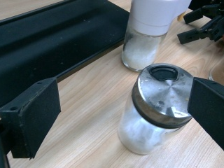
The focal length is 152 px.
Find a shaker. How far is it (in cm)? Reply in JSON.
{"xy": [157, 108], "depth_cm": 11.0}
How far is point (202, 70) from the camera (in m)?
0.292
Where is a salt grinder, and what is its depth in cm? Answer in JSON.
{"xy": [148, 33], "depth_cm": 20.5}
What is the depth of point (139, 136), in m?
0.149
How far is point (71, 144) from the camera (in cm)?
18.9
